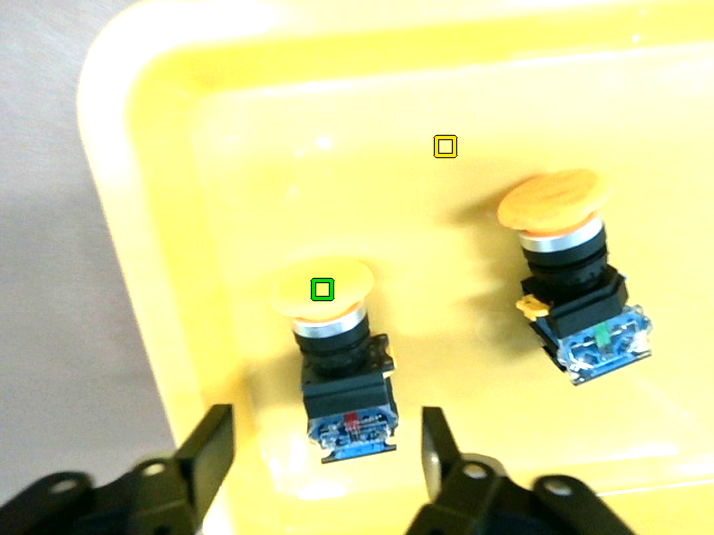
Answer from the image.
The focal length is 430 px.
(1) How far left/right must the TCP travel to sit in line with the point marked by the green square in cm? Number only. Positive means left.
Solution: 0.3
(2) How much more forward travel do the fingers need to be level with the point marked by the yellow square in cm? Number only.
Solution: 1.6
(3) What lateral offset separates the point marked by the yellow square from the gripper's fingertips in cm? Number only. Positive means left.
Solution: -4.4
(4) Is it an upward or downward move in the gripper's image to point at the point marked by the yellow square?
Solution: up
